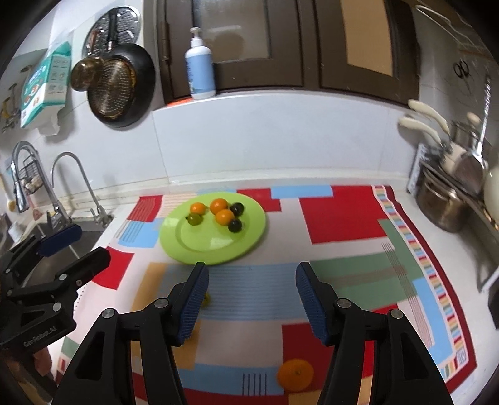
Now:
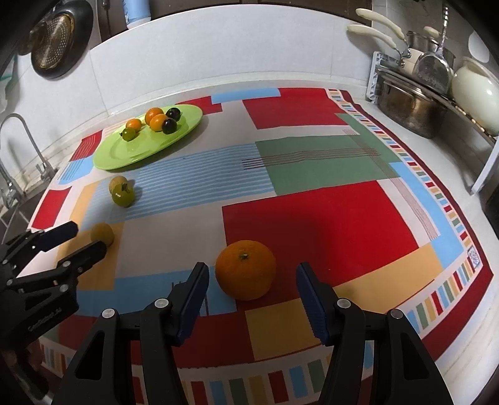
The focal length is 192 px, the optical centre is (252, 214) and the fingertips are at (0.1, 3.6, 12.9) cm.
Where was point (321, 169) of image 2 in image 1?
[357, 295]
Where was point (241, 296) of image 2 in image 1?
[290, 389]
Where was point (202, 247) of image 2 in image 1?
[264, 355]
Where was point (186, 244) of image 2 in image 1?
[253, 350]
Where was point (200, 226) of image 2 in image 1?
[263, 338]
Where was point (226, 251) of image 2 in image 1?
[285, 366]
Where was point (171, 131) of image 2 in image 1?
[236, 230]
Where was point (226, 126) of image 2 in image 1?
[285, 233]
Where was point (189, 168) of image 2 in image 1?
[255, 282]
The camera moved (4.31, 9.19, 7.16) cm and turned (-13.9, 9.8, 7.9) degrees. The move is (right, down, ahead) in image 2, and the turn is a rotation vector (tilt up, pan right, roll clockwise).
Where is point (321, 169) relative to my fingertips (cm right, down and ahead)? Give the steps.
Match in image 1: (357, 295)
Lens distortion: too large to triangulate
Depth: about 21.4 cm
Right of the camera: about 8.2 cm
Down from the camera: about -5.3 cm
From the fingertips = (right, down, depth) - fingertips = (8.2, -5.3, 21.4) - (0.1, 3.6, 12.9) = (8.1, -8.9, 8.5) cm
Is that point where the fingertips would close? no
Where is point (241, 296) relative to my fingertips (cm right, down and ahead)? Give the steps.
Match in image 1: (290, 389)
Lens distortion: too large to triangulate
Depth: about 11.4 cm
Right of the camera: about -0.7 cm
Down from the camera: about 5.2 cm
From the fingertips = (right, down, depth) - fingertips = (-0.7, 5.2, 11.4) - (0.1, 3.6, 12.9) = (-0.8, 1.6, -1.5) cm
Is that point where the fingertips would close? maybe
